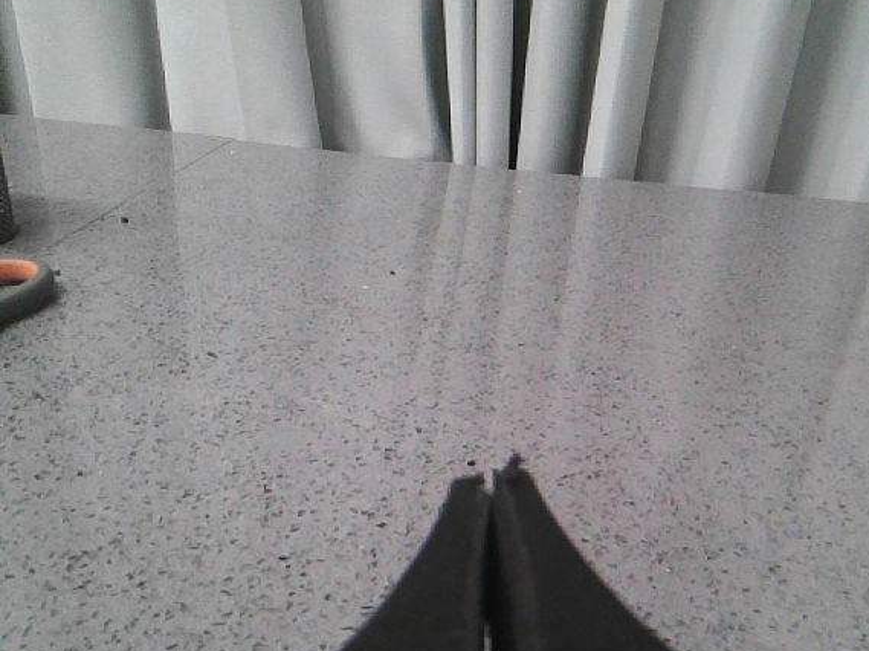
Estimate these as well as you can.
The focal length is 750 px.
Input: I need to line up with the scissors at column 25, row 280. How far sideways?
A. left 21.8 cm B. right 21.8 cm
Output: A. left 21.8 cm
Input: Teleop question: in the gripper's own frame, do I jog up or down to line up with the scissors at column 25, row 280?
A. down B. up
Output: A. down
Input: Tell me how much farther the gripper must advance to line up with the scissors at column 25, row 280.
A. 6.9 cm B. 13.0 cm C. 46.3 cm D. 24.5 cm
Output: D. 24.5 cm
